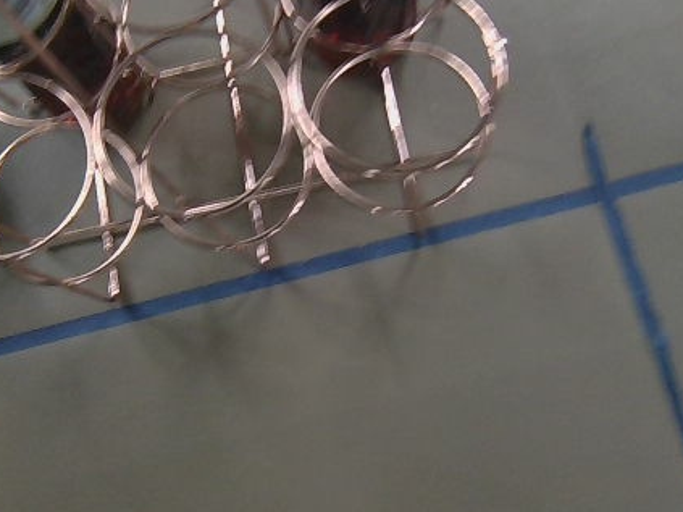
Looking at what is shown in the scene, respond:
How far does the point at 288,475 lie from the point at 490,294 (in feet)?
0.471

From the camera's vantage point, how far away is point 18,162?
17.73 inches

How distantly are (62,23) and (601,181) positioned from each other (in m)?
0.284

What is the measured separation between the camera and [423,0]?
441mm

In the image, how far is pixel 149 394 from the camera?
16.18 inches

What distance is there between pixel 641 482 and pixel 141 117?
0.340 m

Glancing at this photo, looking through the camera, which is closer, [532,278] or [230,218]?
[532,278]

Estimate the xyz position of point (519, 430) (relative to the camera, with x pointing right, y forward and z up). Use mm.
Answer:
(91, 386, -89)

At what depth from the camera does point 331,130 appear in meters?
0.431

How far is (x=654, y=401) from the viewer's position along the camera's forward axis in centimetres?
38.2

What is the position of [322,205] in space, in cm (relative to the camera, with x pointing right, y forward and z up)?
(-1.1, 42.3, 2.8)

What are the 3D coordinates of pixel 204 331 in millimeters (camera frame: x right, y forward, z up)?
(-76, 415, -42)

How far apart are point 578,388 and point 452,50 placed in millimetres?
199

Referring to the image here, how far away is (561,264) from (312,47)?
0.596 feet

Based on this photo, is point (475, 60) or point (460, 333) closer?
point (460, 333)

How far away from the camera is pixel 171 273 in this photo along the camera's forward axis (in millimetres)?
425

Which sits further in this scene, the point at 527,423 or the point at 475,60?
the point at 475,60

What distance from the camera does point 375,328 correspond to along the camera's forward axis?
40.5 cm

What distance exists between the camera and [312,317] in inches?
16.15

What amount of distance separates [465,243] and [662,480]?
0.503ft

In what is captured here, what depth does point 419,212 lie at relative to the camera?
0.416 m
